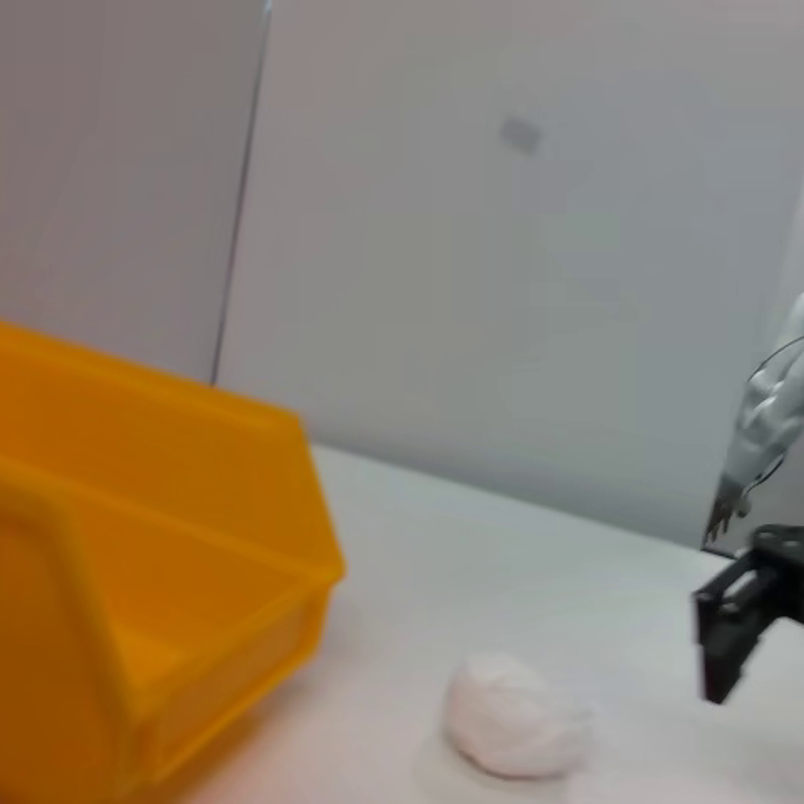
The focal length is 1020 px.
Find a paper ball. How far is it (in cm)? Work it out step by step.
Position in the image: (516, 719)
Opposite edges: (491, 773), (540, 674)
Apparent size = √((540 − 491)² + (773 − 674)²) = 110 px
Physical size ≈ 4.3 cm
Distance from the camera = focal length × physical size ÷ apparent size = 1020 × 4.3 ÷ 110 = 39.9 cm
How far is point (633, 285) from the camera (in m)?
0.726
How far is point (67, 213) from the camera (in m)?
0.734
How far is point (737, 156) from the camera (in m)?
0.695
